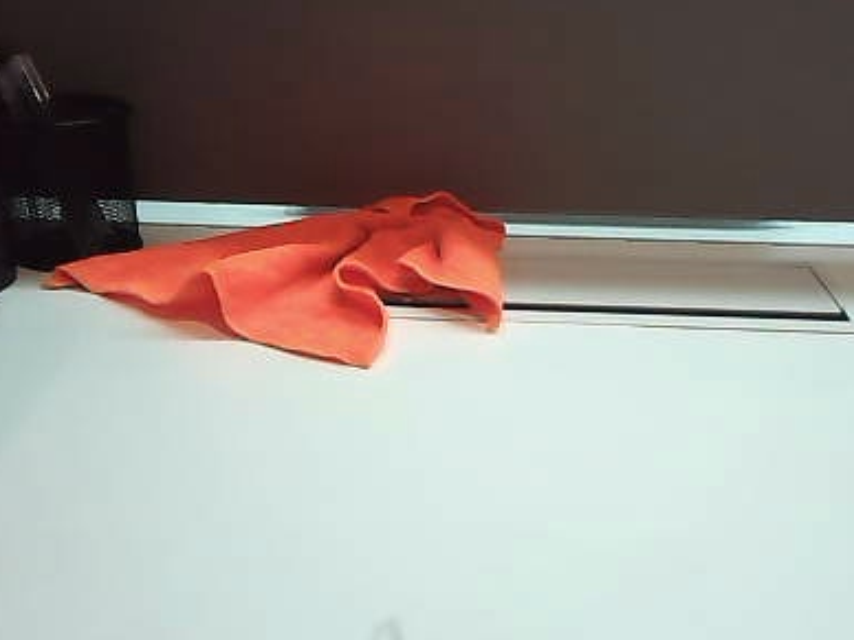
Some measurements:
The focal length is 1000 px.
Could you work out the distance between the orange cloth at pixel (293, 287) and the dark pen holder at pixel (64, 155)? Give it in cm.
17.5 centimeters
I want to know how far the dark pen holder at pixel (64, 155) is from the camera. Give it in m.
0.638 meters
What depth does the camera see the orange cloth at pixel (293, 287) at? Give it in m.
0.610 meters
